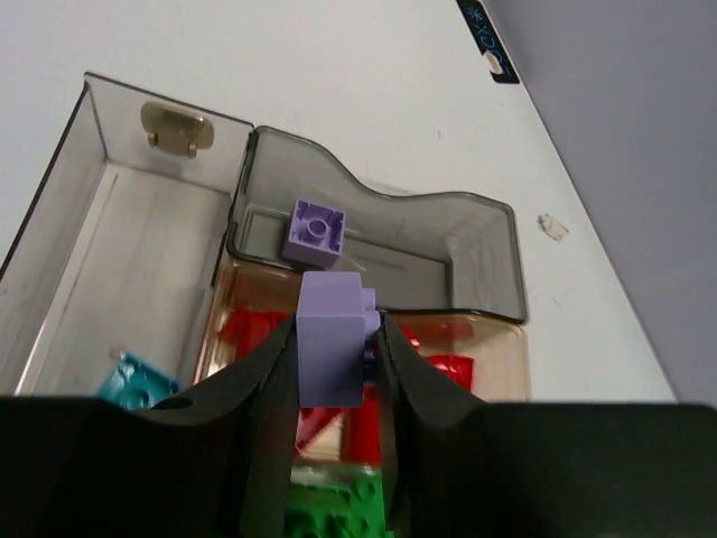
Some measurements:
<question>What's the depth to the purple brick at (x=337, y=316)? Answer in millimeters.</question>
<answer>125 mm</answer>
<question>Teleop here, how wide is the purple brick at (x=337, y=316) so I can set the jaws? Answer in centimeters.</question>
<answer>2.2 cm</answer>
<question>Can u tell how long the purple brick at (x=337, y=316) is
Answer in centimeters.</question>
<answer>4.4 cm</answer>
